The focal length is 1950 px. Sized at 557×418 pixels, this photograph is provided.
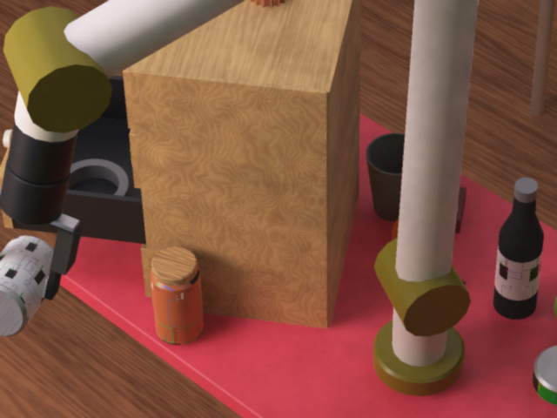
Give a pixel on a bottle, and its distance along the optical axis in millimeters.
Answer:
[519, 255], 2599 millimeters

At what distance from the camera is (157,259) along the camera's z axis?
2.598 m

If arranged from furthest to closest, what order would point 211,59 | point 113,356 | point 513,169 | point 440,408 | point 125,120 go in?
1. point 513,169
2. point 113,356
3. point 125,120
4. point 440,408
5. point 211,59

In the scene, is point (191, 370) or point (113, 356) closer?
point (191, 370)

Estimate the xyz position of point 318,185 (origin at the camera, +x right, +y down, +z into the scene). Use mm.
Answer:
(51, -31, 2490)

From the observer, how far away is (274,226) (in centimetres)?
256.0

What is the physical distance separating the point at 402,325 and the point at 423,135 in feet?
1.123

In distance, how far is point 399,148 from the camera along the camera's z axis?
2814mm

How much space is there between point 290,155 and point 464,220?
0.452 m

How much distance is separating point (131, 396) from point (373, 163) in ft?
2.644

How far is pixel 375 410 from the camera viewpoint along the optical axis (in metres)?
2.583

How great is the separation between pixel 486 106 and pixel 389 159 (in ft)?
3.639

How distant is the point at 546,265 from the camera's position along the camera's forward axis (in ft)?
9.058

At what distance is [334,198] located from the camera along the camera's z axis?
256.3 cm

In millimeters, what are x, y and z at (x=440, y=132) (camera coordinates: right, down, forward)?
(191, -90, 2292)

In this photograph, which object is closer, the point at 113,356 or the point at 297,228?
the point at 297,228

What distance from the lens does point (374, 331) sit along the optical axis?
2.681m

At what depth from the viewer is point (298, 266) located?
260.7 cm
